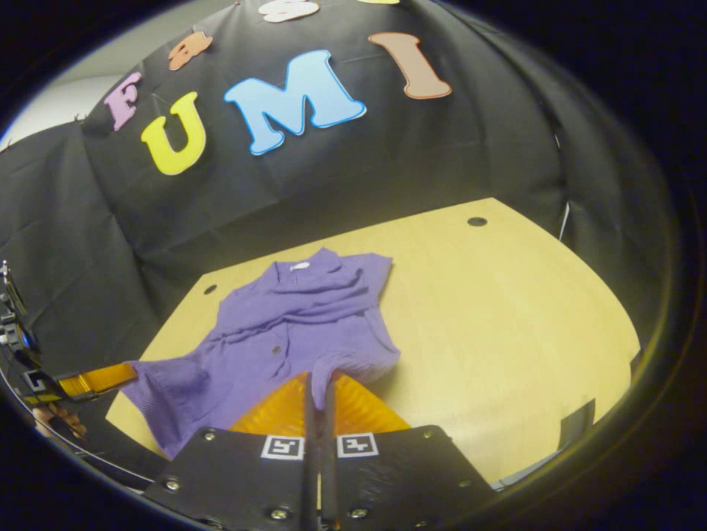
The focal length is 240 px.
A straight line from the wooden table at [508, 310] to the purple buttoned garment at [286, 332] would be 14.6 inches long.
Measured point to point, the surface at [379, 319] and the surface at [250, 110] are 26.8 inches apart.
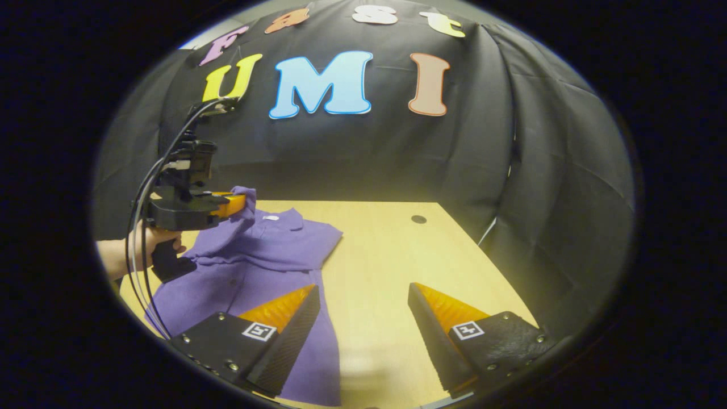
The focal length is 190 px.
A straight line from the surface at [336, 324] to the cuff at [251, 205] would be 11.3 inches long.
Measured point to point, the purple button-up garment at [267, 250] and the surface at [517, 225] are 32.4 inches apart.
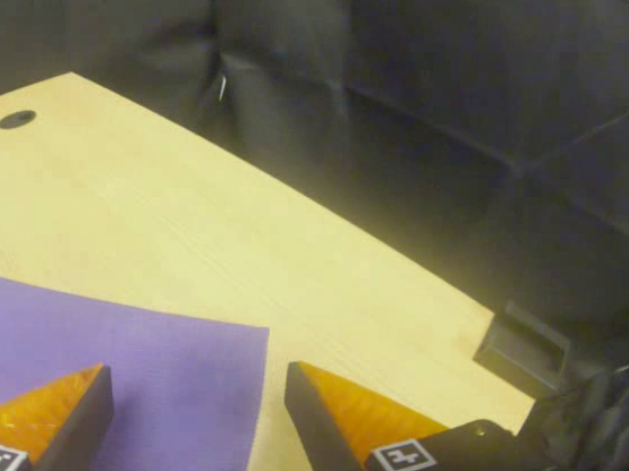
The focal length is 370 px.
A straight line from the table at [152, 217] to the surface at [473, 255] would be 21.1 inches long.
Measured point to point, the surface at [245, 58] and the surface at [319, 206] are 16.2 inches apart.
